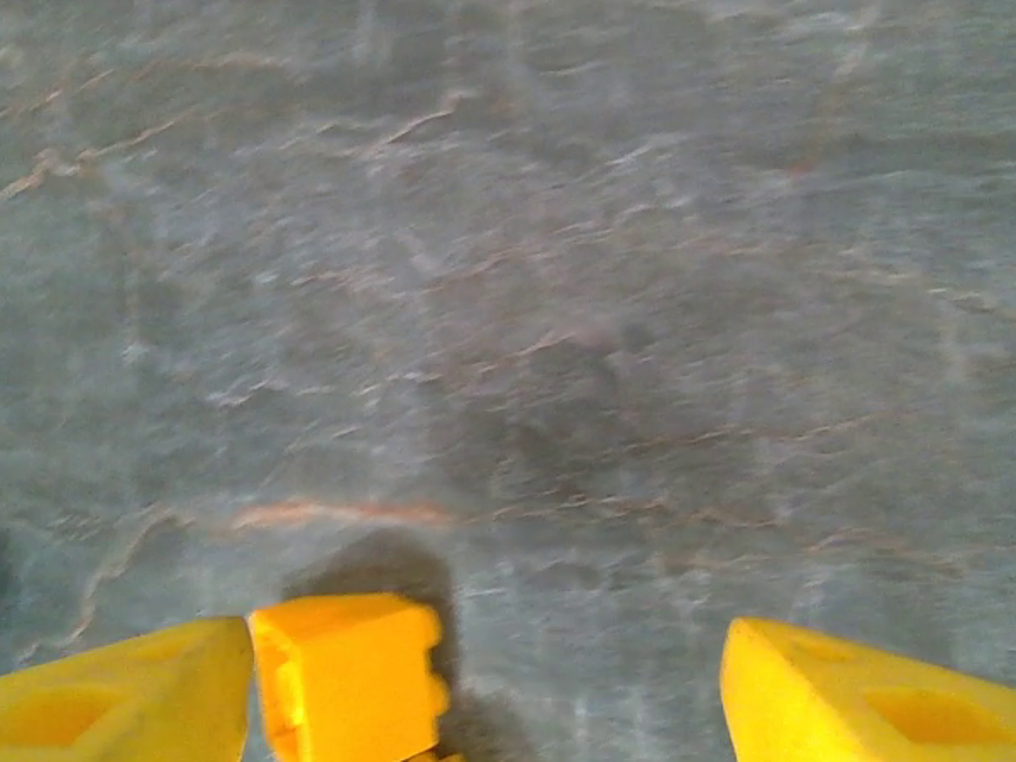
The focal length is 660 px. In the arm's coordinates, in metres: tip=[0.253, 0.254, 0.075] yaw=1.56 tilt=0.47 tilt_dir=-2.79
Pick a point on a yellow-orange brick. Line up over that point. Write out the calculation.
Yellow-orange brick: at (349, 686)
Spot straight below the gripper: (534, 550)
Gap right in the picture ≈ -0.036 m
Gap up in the picture ≈ -0.023 m
Picture right, in the arm's axes = (cos(yaw), sin(yaw)) = (cos(1.56), sin(1.56)) = (0.011, 1.000)
Picture up, in the arm's axes = (-sin(yaw), cos(yaw)) = (-1.000, 0.011)
Move = gap right × picture right + gap up × picture up = -0.036 × (0.011, 1.000) + (-0.023) × (-1.000, 0.011) = (0.023, -0.036) m
Target = tip + move = (0.253, 0.254) + (0.023, -0.036) = (0.276, 0.218) m
Length of the move = √(0.023² + (-0.036)²) = 0.043 m
Lined up before moving (within 0.02 m)? 0.043 ≥ 0.02, so no
